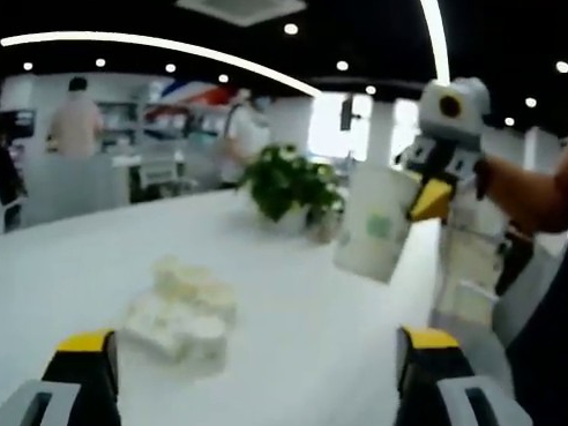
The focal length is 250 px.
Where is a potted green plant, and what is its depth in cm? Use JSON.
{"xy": [292, 188], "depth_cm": 78.1}
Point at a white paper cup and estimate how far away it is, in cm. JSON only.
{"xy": [375, 231], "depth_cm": 16.2}
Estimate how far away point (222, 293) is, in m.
0.40
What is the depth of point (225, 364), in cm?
34.8
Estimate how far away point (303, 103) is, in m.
5.83
